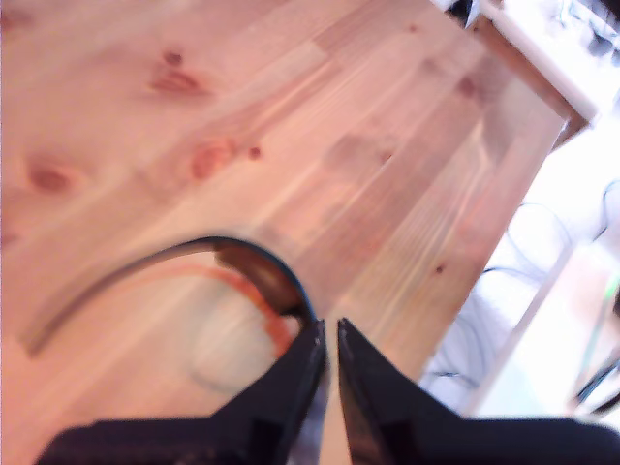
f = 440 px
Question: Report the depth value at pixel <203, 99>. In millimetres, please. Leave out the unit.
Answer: 364

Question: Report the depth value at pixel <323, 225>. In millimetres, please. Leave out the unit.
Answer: 359

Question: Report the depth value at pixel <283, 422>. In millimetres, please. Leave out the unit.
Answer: 77

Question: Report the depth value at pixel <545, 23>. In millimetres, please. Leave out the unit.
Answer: 1388

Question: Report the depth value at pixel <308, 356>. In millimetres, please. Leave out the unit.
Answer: 106

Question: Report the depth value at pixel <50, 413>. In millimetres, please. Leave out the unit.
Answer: 245

